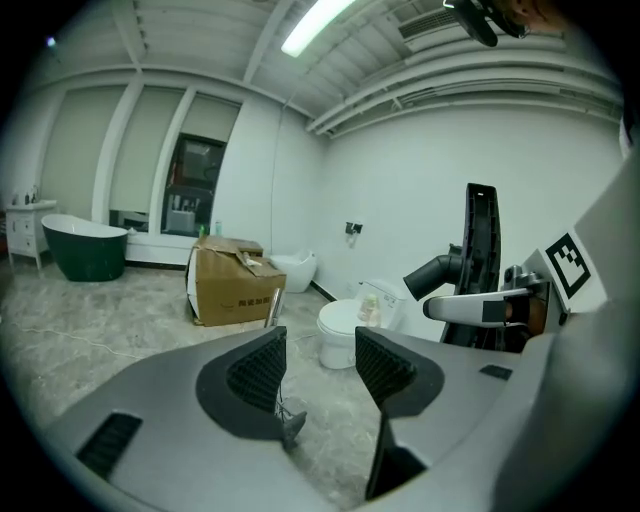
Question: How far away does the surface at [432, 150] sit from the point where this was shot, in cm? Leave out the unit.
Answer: 102.6

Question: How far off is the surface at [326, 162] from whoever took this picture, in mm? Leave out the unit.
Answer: 2234

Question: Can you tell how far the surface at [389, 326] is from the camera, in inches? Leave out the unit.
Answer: 40.2

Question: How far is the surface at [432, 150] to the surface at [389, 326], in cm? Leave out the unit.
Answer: 156.5

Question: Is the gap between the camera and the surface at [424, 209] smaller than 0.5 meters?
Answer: no

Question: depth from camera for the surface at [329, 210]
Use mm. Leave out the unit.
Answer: 2117

